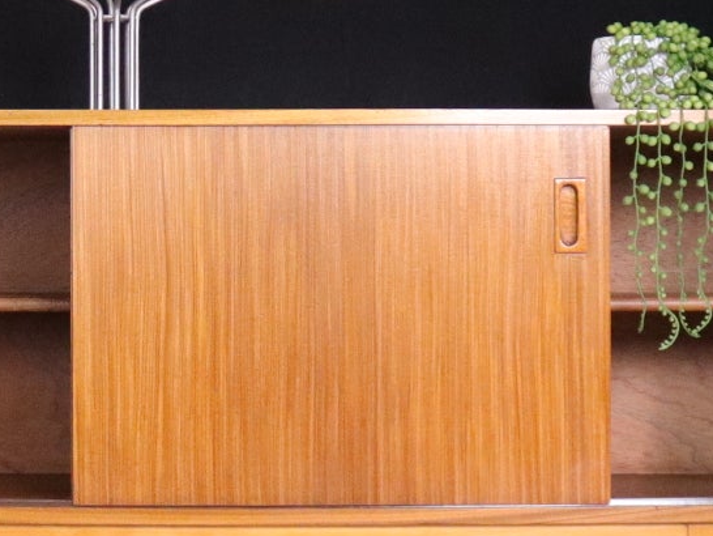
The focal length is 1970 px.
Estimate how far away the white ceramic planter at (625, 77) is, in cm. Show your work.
Edge pixels: (588, 72), (671, 72)
Actual size ~ 10.4 cm
Size in pixels = 671 - 588 = 83 px
Depth = focal length * actual size / size in pixels = 1970 * 10.4 / 83 = 246.8 cm
